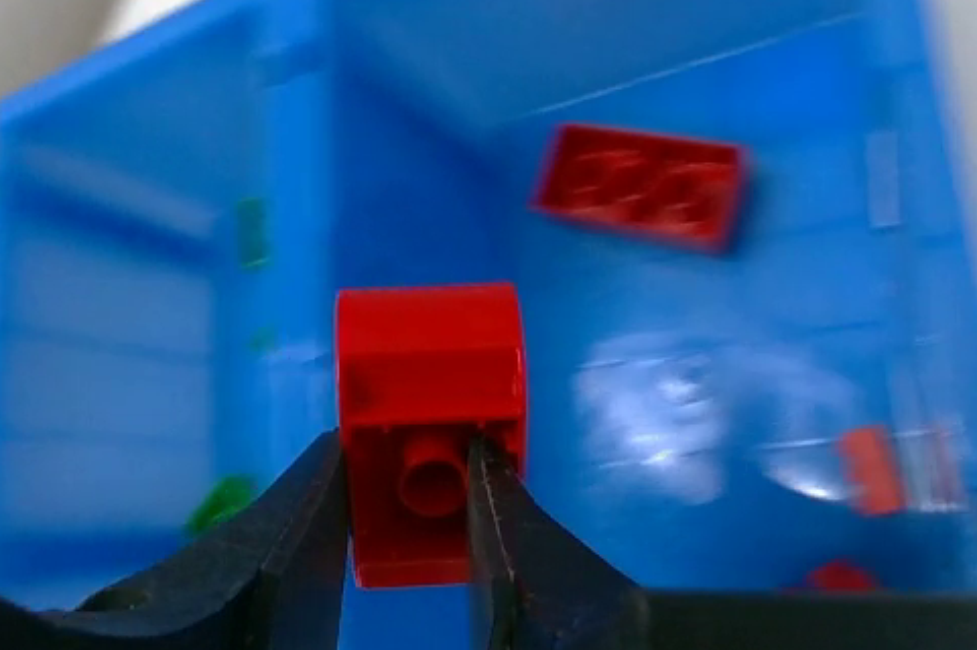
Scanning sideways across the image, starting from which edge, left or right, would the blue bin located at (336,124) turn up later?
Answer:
right
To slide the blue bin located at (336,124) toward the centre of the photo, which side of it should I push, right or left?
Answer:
left
